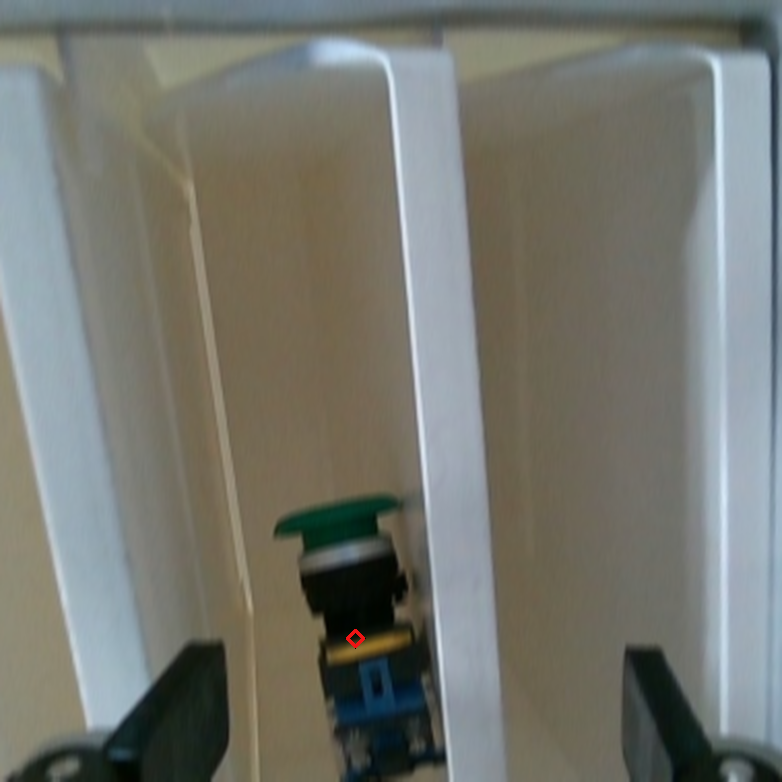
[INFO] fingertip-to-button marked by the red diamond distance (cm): 7
